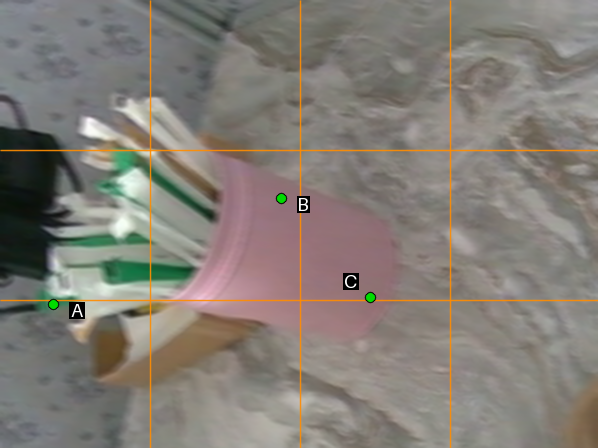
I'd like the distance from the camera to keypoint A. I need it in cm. 45.5
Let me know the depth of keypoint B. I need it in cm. 47.6
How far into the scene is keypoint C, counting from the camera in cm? 51.4
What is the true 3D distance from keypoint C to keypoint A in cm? 21.5
